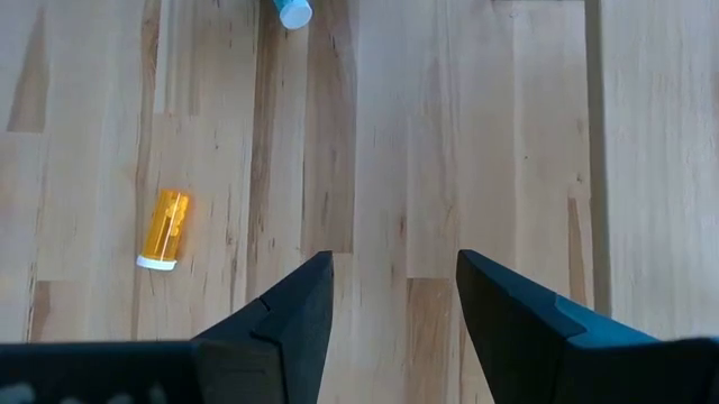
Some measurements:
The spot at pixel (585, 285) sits 0.295 metres from the camera.
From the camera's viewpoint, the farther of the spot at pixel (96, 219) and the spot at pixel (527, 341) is the spot at pixel (96, 219).
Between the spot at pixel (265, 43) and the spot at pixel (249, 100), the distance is 0.052 metres.
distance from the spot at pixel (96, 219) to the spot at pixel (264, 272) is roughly 0.149 metres
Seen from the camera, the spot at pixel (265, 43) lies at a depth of 0.313 metres.
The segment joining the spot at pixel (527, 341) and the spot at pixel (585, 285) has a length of 0.273 metres.
